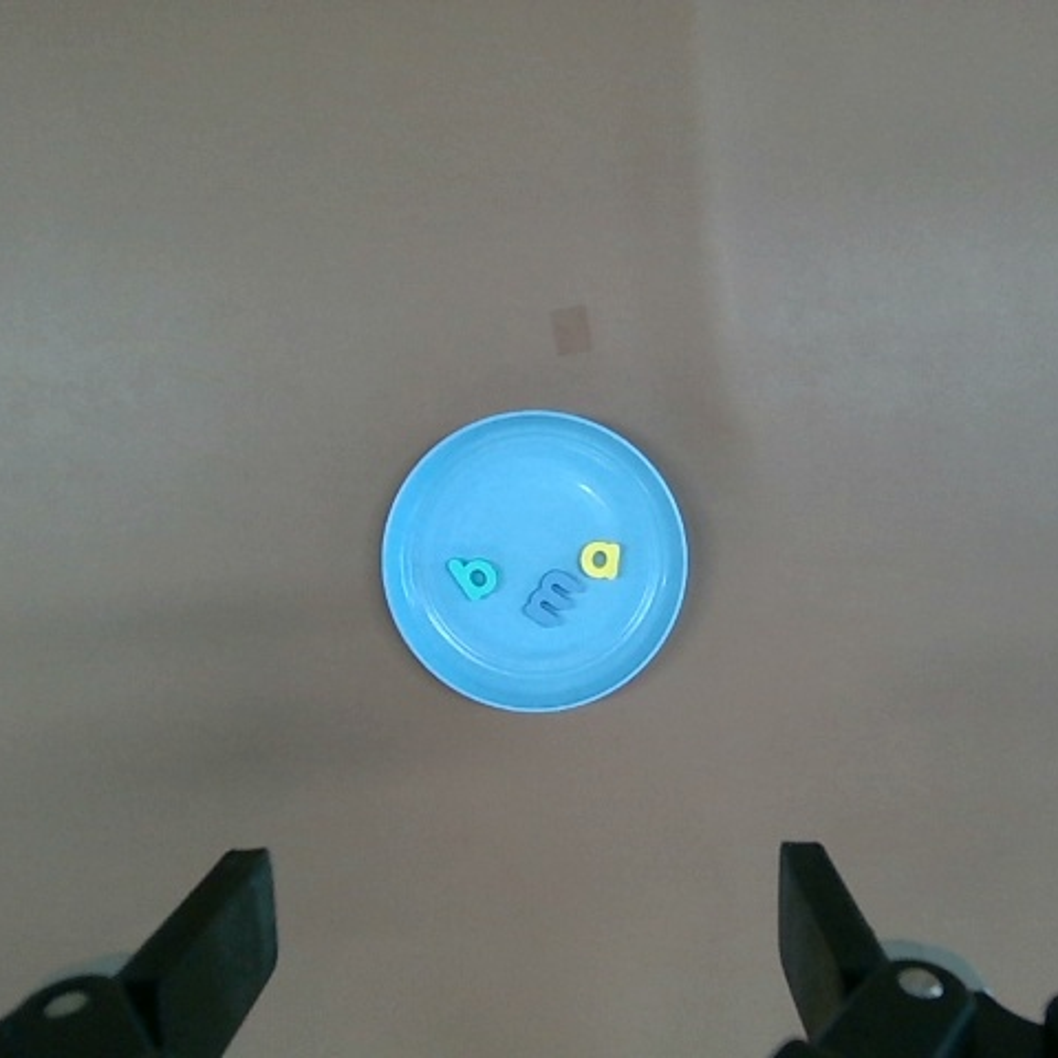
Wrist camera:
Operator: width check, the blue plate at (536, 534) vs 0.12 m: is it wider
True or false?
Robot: True.
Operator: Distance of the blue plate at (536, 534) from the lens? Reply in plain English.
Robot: The blue plate at (536, 534) has a depth from the camera of 0.573 m.
